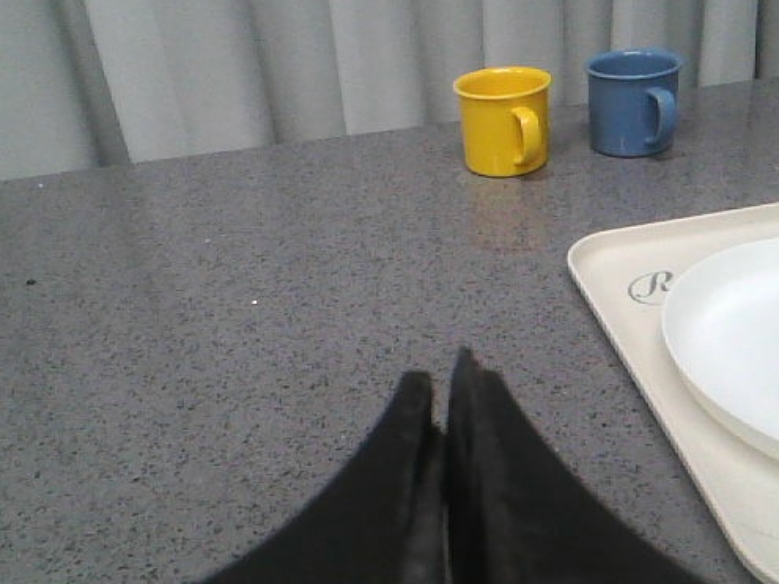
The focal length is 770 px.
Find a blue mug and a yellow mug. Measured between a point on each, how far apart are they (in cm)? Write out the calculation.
Blue mug: pixel (633, 81), depth ≈ 58.4 cm
Yellow mug: pixel (504, 99), depth ≈ 57.1 cm
Difference in the image plane ≈ 10.0 cm
Depth difference = 58.4 - 57.1 = 1.3 cm
Straight-line distance = √(difference in the image plane² + depth difference²) = √(10.0² + 1.3²) = 10.1 cm
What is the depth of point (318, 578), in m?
0.07
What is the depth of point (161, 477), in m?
0.34
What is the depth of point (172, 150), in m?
0.71
